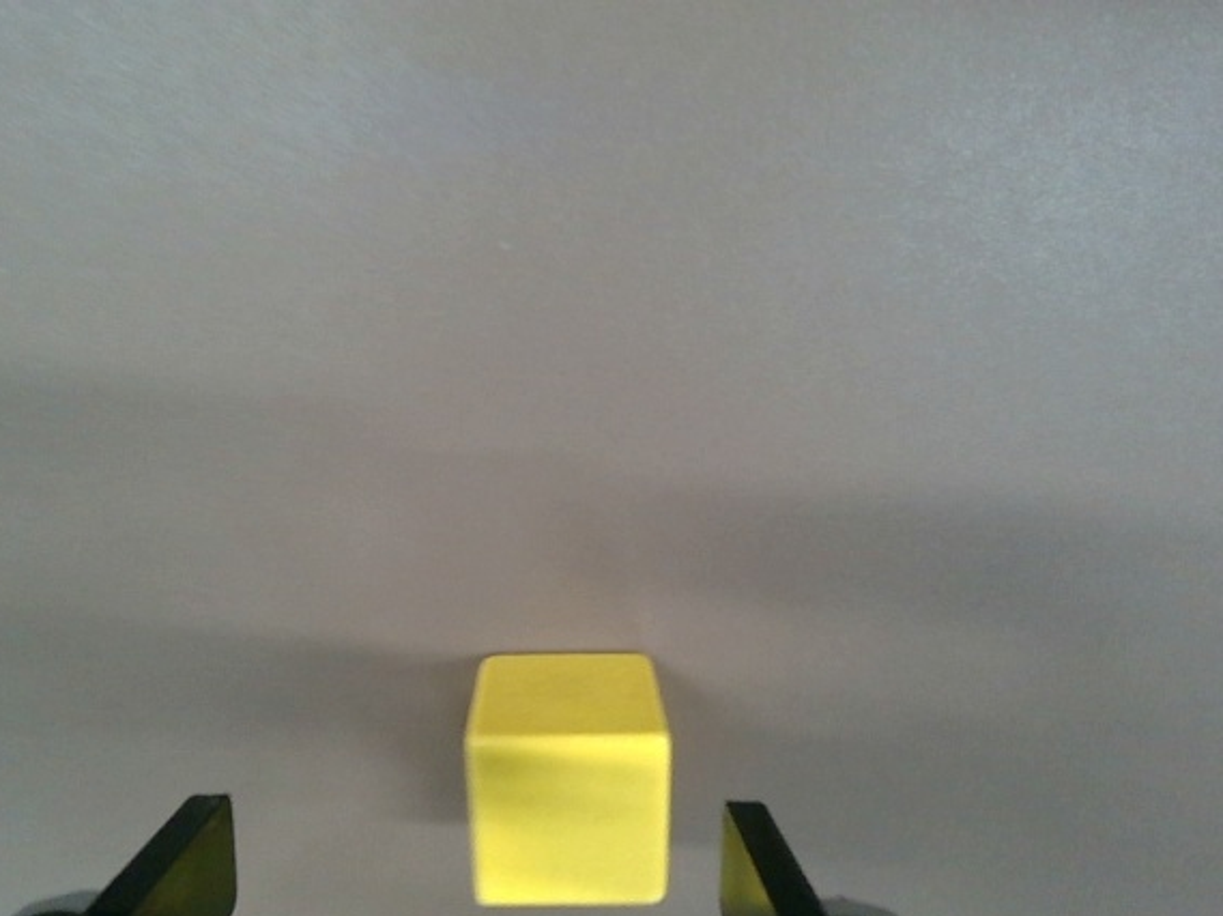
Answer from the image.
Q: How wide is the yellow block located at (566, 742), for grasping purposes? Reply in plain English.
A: About 5.1 centimeters.
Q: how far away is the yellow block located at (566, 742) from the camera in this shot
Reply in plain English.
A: Somewhere near 21.1 centimeters.
